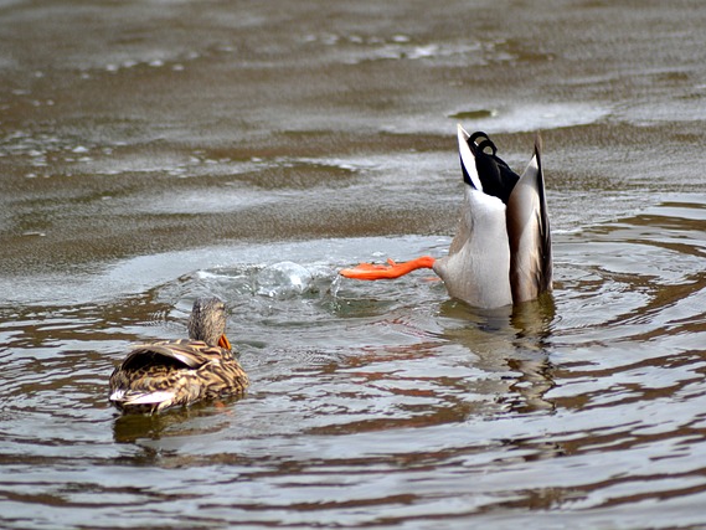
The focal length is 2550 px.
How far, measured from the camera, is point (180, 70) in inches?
998

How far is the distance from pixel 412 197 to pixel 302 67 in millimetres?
7605

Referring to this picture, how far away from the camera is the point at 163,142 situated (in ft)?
68.8

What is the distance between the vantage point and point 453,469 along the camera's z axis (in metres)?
8.98

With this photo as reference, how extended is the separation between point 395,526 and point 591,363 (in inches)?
132

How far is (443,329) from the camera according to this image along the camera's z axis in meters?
12.9

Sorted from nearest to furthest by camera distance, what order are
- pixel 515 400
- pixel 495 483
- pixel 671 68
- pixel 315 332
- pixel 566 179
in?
1. pixel 495 483
2. pixel 515 400
3. pixel 315 332
4. pixel 566 179
5. pixel 671 68

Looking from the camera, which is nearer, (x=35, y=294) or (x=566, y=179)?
(x=35, y=294)

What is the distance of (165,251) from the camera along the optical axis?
15936 millimetres

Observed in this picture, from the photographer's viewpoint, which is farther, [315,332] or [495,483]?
[315,332]

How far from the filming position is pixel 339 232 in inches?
645

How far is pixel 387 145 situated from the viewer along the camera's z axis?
66.4ft

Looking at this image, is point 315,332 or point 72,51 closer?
point 315,332

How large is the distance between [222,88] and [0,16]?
7316mm

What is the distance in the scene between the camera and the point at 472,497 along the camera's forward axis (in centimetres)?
851

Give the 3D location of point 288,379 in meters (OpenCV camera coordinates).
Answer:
(-0.28, 0.50, 11.26)

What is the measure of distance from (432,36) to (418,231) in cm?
1059

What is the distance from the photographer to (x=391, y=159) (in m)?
19.6

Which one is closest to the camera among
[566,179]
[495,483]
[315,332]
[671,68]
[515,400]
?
[495,483]

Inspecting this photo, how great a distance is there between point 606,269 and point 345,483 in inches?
229

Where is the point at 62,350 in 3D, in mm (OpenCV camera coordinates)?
(-1395, 411, 12272)

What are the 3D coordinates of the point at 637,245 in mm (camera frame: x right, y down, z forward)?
(1675, -117, 15065)

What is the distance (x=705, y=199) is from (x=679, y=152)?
2321mm
